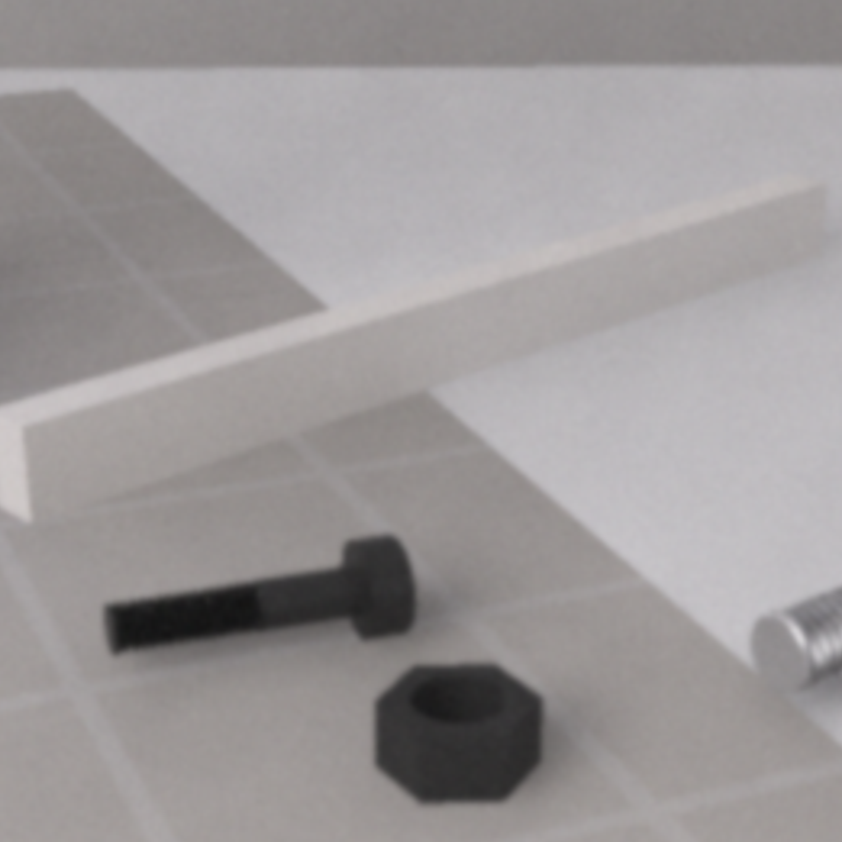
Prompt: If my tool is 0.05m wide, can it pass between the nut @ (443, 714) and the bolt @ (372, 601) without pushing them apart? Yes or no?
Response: no

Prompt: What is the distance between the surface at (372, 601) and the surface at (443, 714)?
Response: ~0.03m

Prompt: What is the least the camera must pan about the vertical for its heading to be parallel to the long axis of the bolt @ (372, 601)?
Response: ~71 deg

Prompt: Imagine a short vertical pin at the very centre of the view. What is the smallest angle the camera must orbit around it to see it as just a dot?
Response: ~68 deg

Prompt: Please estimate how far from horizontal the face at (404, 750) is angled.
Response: ~89 deg

